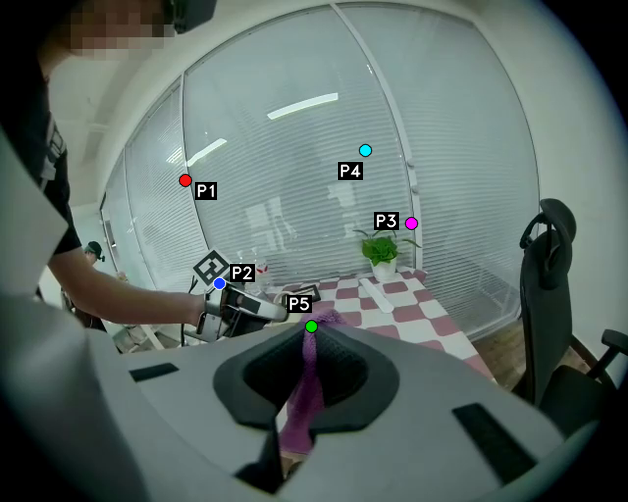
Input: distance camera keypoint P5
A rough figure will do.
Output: 10 centimetres
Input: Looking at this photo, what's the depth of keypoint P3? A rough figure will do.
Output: 57 centimetres
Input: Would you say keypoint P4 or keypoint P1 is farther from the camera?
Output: keypoint P1
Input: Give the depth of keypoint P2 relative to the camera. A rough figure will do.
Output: 21 centimetres
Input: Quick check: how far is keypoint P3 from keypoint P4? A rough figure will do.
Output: 37 centimetres
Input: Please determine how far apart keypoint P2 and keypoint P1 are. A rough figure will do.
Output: 89 centimetres
